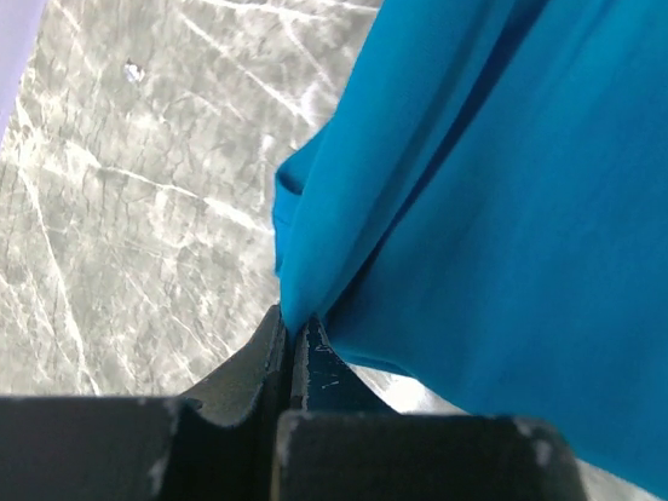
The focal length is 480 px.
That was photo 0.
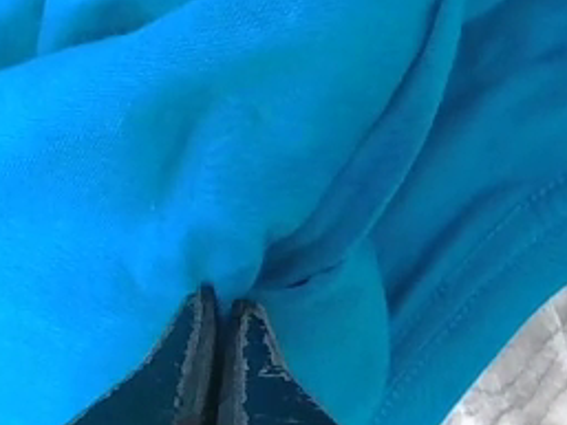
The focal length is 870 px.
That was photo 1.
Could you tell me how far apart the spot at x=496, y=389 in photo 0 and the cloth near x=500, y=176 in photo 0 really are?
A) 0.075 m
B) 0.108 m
A) 0.075 m
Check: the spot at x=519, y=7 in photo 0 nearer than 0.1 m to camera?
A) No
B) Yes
A) No
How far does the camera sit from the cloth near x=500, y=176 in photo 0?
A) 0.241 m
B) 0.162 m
B) 0.162 m
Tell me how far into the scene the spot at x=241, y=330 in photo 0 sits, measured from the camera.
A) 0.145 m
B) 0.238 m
B) 0.238 m
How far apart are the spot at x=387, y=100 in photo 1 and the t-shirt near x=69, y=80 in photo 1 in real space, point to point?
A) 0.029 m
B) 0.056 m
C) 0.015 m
B) 0.056 m
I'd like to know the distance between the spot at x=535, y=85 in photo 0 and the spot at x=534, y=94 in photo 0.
0.003 m.
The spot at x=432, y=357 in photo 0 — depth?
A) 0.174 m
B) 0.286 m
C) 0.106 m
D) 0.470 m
A) 0.174 m
